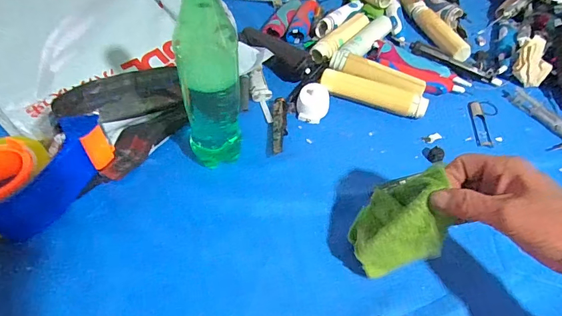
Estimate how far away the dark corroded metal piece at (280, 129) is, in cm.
51.4
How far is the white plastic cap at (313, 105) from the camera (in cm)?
54.2
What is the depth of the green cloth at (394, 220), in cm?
36.4
